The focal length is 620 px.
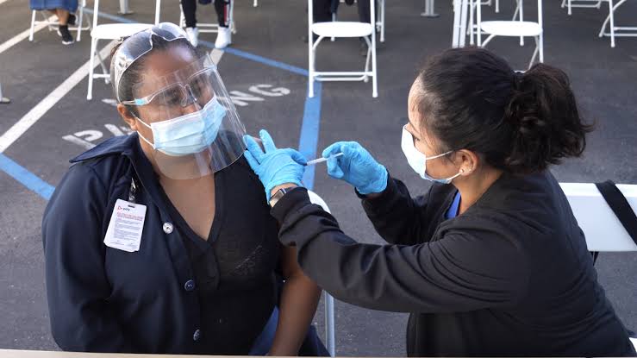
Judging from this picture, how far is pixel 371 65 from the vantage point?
22.0ft

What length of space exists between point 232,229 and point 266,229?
4.3 inches

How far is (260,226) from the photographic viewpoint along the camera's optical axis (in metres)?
1.76

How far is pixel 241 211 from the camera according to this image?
1.74 m

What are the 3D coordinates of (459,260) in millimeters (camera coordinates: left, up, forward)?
(-315, -181, 1386)

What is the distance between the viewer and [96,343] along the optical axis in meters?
1.60

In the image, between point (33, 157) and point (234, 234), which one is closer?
point (234, 234)

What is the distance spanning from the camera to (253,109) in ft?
17.7

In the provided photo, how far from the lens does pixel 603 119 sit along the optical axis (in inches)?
205

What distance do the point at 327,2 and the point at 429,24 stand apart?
88.8 inches

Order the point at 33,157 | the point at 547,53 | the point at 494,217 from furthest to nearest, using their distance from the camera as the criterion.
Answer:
the point at 547,53 > the point at 33,157 > the point at 494,217

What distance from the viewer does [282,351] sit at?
1850 mm

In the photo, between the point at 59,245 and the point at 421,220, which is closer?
the point at 59,245

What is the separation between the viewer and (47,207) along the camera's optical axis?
5.36ft

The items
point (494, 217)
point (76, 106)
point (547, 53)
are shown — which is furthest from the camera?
point (547, 53)

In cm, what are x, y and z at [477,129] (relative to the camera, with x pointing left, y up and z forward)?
(-36, 11, 141)

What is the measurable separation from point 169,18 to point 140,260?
7.58 meters

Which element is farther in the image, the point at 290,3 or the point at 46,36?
the point at 290,3

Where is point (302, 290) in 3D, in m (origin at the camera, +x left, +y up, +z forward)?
(0.05, -0.34, 1.90)

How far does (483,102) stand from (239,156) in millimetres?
698

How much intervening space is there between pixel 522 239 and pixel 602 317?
37cm

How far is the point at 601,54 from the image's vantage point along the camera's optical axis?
709 cm

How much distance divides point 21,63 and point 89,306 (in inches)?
235
